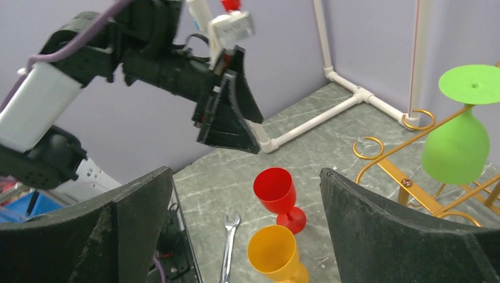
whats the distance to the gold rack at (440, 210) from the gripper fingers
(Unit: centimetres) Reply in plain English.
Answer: approx 20.3cm
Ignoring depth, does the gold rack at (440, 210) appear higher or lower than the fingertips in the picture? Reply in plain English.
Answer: In the picture, the gold rack at (440, 210) appears lower than the fingertips.
